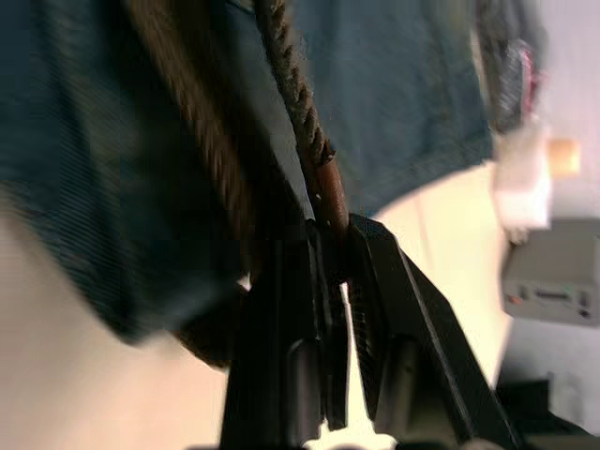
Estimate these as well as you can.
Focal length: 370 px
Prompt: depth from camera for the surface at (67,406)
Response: 0.104 m

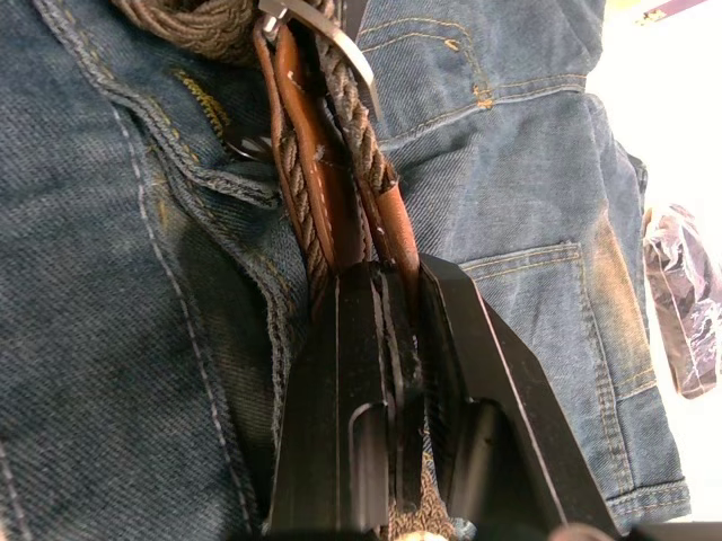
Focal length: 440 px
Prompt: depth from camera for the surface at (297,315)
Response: 0.104 m

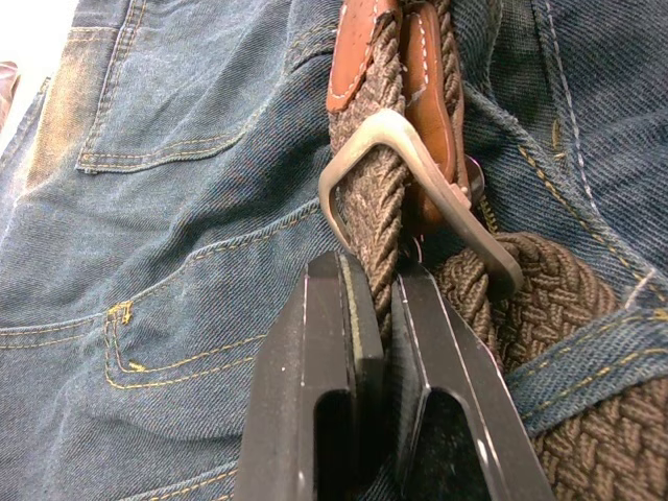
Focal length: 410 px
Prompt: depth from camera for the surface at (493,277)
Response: 0.076 m

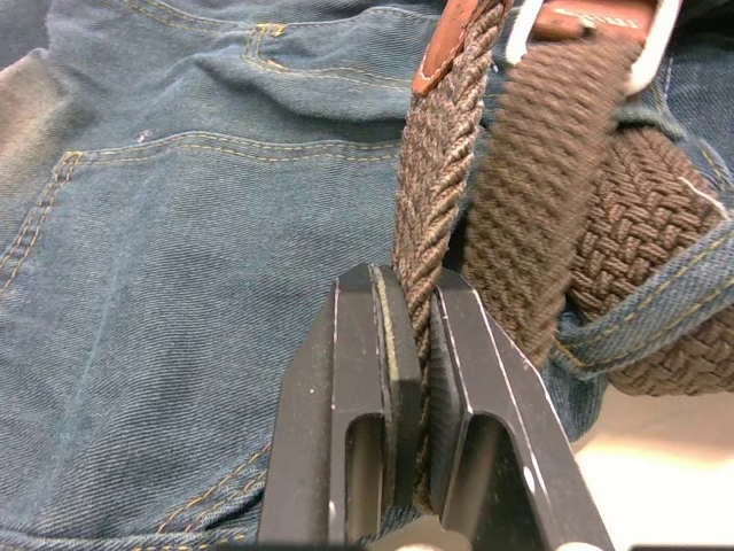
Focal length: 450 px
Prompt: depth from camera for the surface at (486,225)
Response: 0.099 m

